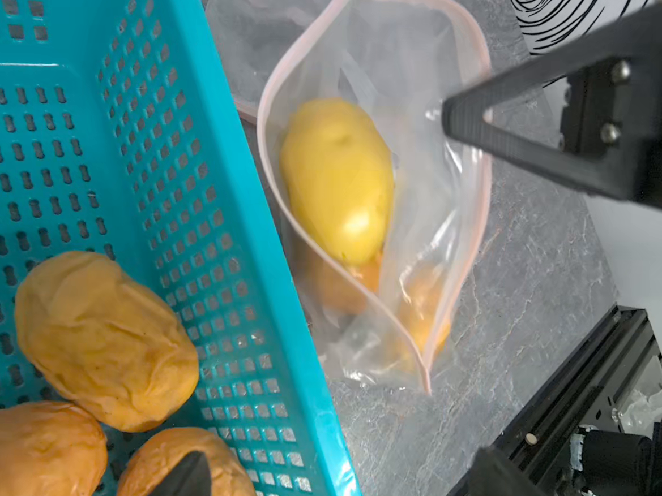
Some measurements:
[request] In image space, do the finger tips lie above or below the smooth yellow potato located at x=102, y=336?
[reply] The finger tips appear below the smooth yellow potato located at x=102, y=336 in the picture.
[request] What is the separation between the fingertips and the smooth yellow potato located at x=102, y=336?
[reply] The fingertips are 12.2 cm from the smooth yellow potato located at x=102, y=336.
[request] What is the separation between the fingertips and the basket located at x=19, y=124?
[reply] The fingertips are 23.7 cm from the basket located at x=19, y=124.
